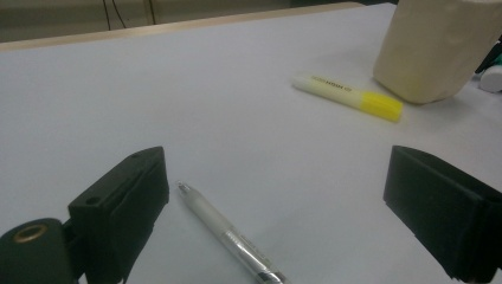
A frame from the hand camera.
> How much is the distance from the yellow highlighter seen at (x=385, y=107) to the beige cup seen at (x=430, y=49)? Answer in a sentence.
I get 6.7 centimeters.
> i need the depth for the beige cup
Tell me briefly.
Roughly 24.7 centimeters from the viewpoint.
